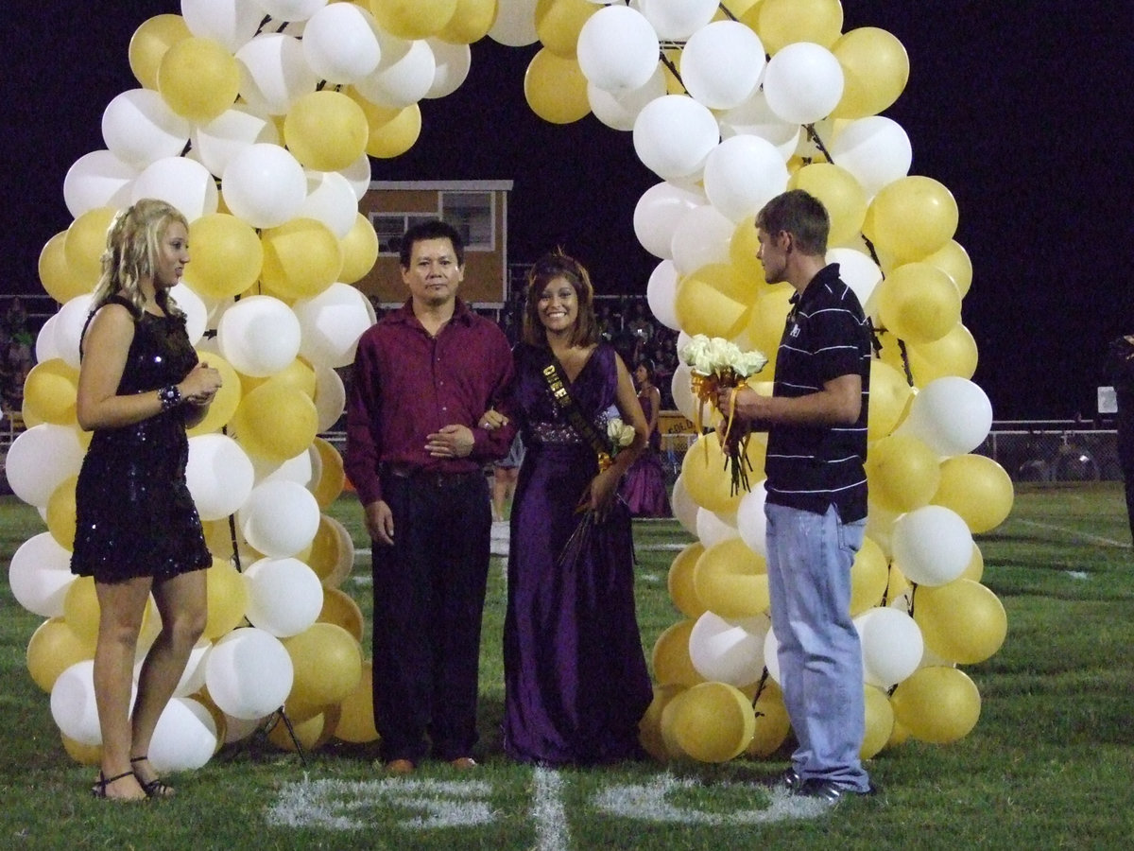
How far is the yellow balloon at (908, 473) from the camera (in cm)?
556.2
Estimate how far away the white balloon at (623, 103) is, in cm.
607.4
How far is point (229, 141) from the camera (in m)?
5.723
